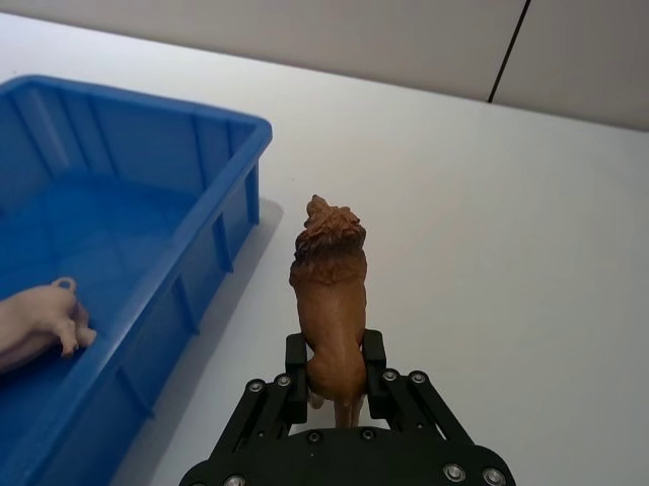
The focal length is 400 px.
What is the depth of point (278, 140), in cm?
36.8
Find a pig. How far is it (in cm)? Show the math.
Pixel: (35, 324)
Edge pixels: (27, 289), (47, 349)
Span in the image = √((47 − 27)² + (349 − 289)²) = 63 px
Real span ≈ 3.2 cm
Depth = focal length × real span ÷ span in the image = 400 × 3.2 ÷ 63 = 20.3 cm
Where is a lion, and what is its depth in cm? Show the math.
Pixel: (330, 274)
Edge pixels: (326, 399), (329, 204)
Span in the image = √((329 − 326)² + (399 − 204)²) = 195 px
Real span ≈ 7.9 cm
Depth = focal length × real span ÷ span in the image = 400 × 7.9 ÷ 195 = 16.2 cm
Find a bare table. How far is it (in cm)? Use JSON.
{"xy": [507, 182], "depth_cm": 34.6}
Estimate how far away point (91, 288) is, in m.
0.232
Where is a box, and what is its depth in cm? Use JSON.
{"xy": [218, 217], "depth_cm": 21.0}
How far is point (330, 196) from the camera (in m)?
0.317
